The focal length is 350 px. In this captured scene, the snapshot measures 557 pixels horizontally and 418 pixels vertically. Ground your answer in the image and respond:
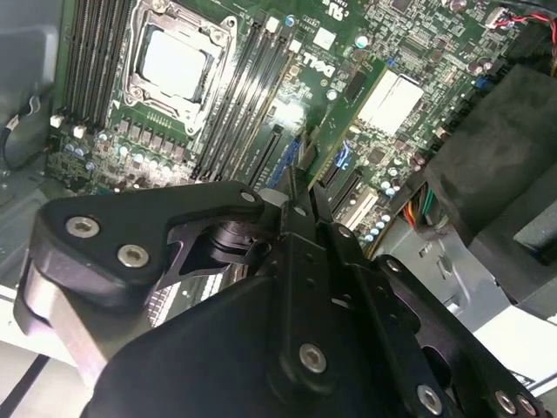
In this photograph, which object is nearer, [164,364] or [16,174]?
[164,364]

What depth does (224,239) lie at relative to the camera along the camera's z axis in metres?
0.118

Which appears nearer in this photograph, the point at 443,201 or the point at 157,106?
the point at 443,201

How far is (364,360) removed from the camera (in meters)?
0.079

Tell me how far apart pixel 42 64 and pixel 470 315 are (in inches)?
14.24

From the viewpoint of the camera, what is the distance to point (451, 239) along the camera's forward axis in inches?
9.93

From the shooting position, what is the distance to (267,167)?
0.316 meters

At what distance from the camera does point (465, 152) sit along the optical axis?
0.236 meters

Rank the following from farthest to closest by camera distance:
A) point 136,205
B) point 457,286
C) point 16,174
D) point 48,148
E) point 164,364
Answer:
point 48,148 → point 16,174 → point 457,286 → point 136,205 → point 164,364

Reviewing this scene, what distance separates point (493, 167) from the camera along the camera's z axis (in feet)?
0.681

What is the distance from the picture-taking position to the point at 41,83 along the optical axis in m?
0.282

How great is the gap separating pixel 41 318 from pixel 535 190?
0.707 feet

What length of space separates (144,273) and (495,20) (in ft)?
0.913

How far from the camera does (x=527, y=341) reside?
0.200 m

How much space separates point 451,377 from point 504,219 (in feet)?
0.415

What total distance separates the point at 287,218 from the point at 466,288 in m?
0.160

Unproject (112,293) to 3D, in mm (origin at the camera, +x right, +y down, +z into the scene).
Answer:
(-33, 17, 68)

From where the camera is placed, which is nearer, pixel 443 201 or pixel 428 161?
pixel 443 201

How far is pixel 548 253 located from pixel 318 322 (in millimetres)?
167

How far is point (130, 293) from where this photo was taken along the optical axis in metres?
0.069

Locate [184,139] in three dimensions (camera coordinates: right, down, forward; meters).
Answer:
(-0.083, -0.060, 0.309)

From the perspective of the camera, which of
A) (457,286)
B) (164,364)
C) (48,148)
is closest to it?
(164,364)

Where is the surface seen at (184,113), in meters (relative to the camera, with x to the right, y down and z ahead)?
(-0.078, -0.078, 0.291)
